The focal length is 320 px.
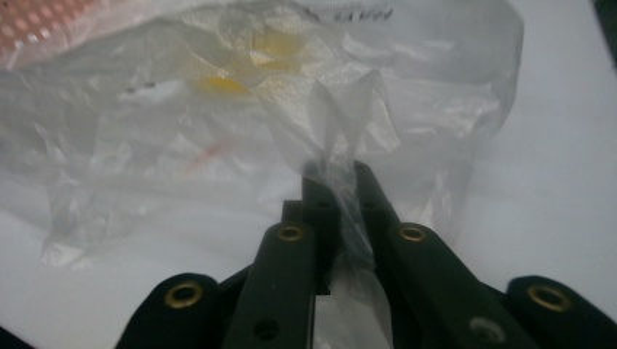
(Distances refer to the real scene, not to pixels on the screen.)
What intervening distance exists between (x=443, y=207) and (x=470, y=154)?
0.039 meters

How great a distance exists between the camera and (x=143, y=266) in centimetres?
15.4

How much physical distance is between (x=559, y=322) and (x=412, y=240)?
1.10 inches

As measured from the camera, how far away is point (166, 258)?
0.156 meters

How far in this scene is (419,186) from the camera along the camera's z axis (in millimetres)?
166

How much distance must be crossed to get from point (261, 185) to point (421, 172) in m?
0.088

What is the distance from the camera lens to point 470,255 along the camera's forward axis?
14.2 cm

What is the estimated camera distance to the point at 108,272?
15.5cm

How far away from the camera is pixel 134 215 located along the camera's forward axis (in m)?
0.176

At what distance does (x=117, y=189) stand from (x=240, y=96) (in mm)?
95

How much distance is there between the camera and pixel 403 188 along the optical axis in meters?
0.166

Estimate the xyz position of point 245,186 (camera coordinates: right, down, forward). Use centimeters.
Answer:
(-3.6, 0.7, 18.0)

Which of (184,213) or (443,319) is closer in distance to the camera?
(443,319)

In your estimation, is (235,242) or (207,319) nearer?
(207,319)

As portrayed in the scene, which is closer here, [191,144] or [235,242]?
[235,242]

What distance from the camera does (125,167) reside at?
0.197 m

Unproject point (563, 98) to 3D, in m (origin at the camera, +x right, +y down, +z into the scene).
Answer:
(0.162, -0.048, 0.199)

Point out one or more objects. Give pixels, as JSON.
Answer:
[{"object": "bag", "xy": [342, 146]}]
